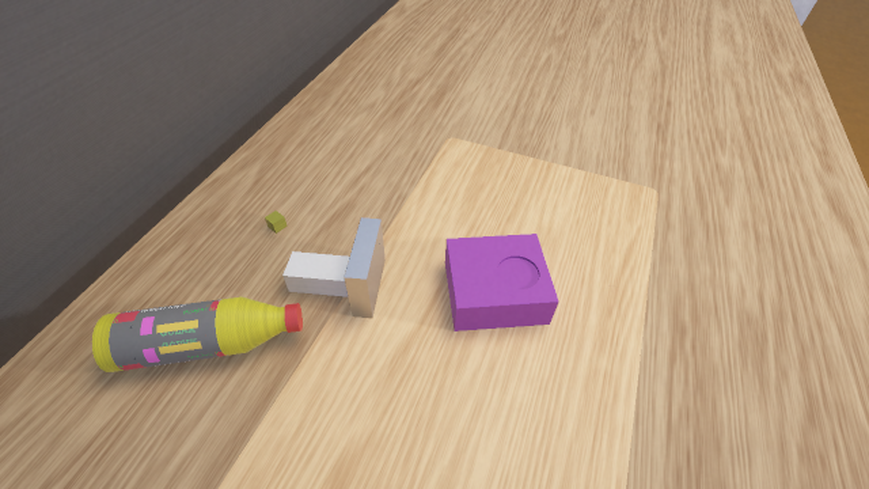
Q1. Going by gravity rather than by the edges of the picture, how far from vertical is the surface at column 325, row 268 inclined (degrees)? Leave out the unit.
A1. 90

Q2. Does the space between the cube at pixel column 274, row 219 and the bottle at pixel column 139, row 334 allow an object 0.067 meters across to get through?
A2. Yep.

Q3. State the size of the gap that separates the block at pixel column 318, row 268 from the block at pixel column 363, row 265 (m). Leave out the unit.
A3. 0.011

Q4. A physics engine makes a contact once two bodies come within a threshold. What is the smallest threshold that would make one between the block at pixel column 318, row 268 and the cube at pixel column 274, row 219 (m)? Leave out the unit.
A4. 0.070

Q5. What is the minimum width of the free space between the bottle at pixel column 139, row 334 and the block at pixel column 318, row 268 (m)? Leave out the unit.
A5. 0.036

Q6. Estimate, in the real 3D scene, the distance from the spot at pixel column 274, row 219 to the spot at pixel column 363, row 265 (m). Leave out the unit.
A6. 0.190

